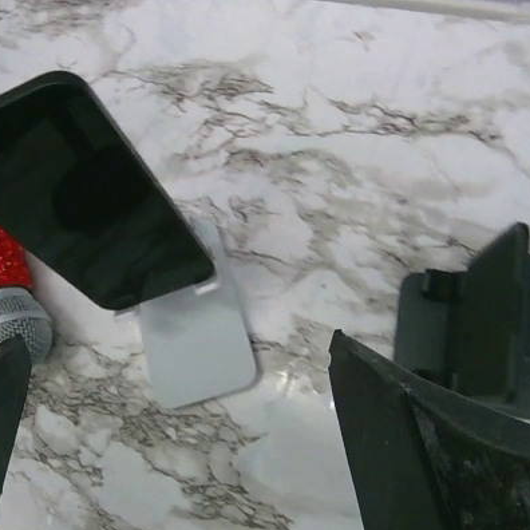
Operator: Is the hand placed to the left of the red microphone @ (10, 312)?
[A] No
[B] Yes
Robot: A
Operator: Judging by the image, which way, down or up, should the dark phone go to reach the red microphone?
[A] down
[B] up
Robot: A
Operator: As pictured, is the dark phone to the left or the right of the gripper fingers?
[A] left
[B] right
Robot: A
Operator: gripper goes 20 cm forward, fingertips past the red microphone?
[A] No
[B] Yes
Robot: B
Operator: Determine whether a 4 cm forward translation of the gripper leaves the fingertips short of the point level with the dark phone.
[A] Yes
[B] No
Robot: A
